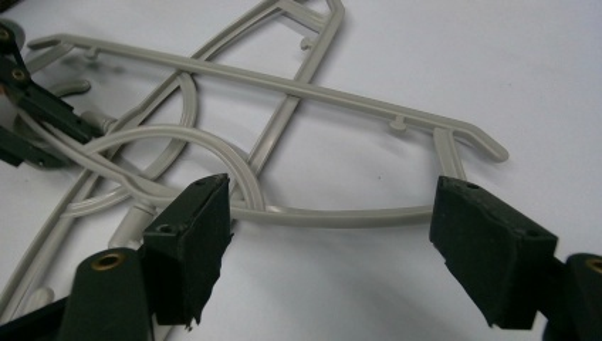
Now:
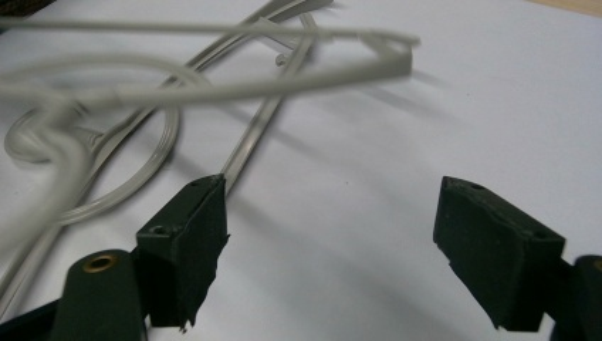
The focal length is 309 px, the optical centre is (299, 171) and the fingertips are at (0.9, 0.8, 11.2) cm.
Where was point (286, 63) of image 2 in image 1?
[311, 47]
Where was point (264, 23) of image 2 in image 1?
[287, 3]
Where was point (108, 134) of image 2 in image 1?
[122, 120]
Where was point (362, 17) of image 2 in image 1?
out of view
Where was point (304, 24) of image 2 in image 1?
[330, 6]
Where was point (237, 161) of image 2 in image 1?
[262, 151]
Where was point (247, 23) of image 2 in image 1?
[267, 4]
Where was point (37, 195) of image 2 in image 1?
[47, 184]
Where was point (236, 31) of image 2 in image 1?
[254, 14]
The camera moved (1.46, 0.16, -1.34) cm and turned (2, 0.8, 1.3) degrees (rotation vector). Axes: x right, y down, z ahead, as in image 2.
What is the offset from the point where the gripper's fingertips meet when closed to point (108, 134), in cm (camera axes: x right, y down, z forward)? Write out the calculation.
Same point in image 1: (122, 120)
Lens distortion: small
Corrected for the turn = (122, 120) rotated by (-2, -0.8, -1.3) degrees = (116, 135)
Disparity in x = 116 − 108 = 8 px, too small to triangulate
Depth ≈ 22.1 cm
Right of the camera = (x − centre x) × depth / focal length = (108 − 299) × 22.1 / 309 = -13.7 cm
Down from the camera = (y − centre y) × depth / focal length = (134 − 171) × 22.1 / 309 = -2.6 cm
Offset = (right, down, depth) − fingertips = (-13.7, -2.6, 22.1) − (0.9, 0.8, 11.2) = (-14.6, -3.4, 10.9) cm
If I closed now, would that point be between the fingertips? no
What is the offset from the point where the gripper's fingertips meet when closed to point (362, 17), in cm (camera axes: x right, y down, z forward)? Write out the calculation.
Same point in image 1: out of view, so can't triangulate
Depth ≈ 27.9 cm
Right of the camera = (x − centre x) × depth / focal length = (362 − 299) × 27.9 / 309 = 5.7 cm
Down from the camera = (y − centre y) × depth / focal length = (17 − 171) × 27.9 / 309 = -13.9 cm
Offset = (right, down, depth) − fingertips = (5.7, -13.9, 27.9) − (0.9, 0.8, 11.2) = (4.8, -14.7, 16.7) cm
If I closed now, would that point be between the fingertips? no
